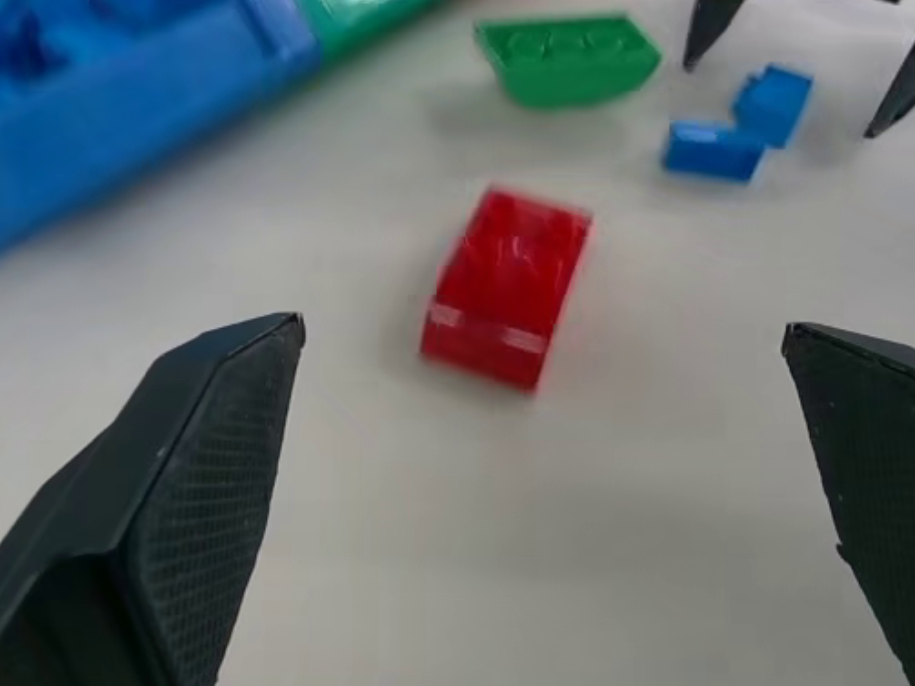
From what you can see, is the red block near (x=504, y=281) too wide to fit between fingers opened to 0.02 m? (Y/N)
Y
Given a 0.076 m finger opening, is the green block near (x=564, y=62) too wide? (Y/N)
N
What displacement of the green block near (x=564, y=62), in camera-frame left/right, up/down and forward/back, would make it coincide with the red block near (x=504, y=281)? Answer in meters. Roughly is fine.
left: 0.02, down: 0.08, back: 0.06
